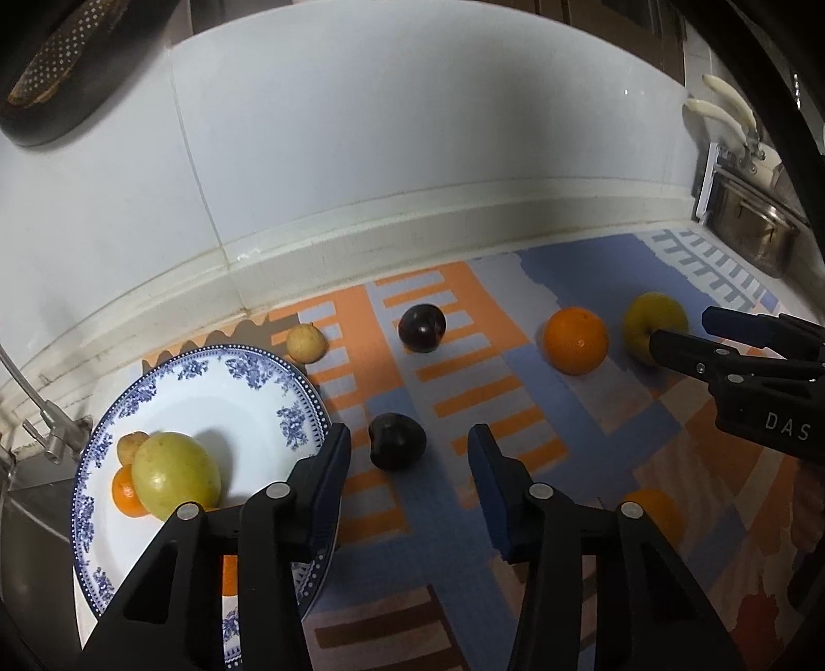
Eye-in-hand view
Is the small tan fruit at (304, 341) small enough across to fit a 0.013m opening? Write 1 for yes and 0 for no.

0

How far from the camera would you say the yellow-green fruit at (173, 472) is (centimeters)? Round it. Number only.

11

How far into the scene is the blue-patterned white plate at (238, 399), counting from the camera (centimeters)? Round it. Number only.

17

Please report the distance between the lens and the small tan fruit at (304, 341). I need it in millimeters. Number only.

187

